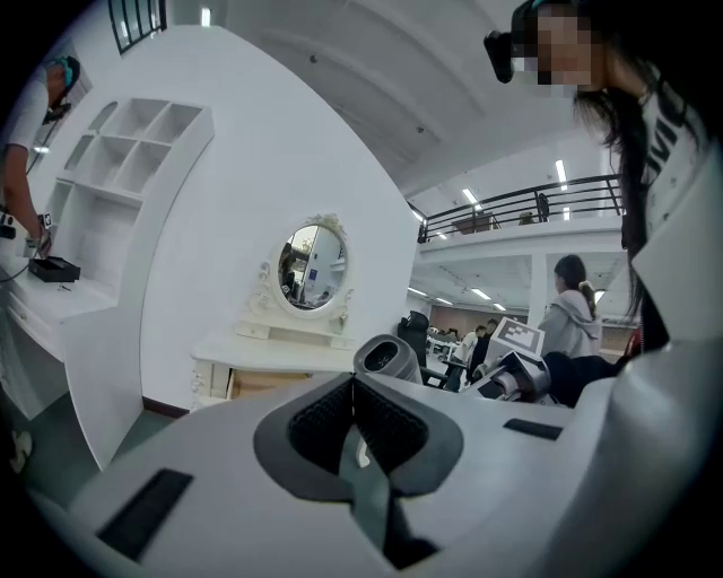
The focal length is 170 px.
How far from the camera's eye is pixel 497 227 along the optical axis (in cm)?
263.1

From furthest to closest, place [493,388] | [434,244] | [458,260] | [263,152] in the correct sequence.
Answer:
[434,244] → [458,260] → [263,152] → [493,388]

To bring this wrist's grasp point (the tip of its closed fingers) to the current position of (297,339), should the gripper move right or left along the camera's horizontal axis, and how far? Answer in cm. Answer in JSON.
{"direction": "left", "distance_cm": 35.8}

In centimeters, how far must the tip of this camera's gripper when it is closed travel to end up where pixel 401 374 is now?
7.5

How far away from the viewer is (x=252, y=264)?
844mm

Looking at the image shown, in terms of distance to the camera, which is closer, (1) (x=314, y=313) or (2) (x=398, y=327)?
(1) (x=314, y=313)

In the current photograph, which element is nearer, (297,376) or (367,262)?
(297,376)

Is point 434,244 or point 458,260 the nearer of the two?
point 458,260

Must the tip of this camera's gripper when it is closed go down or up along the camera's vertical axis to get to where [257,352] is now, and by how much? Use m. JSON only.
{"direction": "down", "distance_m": 0.208}

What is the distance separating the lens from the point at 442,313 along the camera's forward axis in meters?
5.993

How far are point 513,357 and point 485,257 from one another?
10.282ft

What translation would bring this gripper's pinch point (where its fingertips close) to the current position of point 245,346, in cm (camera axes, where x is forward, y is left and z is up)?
(52.4, 49.6, -19.2)

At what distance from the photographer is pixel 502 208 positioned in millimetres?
2753

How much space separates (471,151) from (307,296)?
4674mm

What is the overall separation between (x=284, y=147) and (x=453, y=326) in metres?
6.447

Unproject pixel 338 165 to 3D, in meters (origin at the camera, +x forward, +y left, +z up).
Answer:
(1.050, 0.150, 0.876)

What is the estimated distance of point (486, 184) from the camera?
3975 millimetres

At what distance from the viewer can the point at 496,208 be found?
2763mm

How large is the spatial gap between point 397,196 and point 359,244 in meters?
0.594

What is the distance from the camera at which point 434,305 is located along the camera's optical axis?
6.138 metres

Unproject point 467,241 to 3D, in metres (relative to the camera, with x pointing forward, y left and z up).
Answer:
(2.769, -1.967, 0.879)

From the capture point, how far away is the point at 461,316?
5518 millimetres

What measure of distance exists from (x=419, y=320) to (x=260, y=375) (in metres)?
1.197

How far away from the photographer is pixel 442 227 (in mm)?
3399

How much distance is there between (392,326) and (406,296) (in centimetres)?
28.1

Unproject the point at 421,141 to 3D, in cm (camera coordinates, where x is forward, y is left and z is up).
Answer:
(342.1, -159.2, 377.6)

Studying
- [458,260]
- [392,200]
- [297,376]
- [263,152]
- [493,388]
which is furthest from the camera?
[458,260]
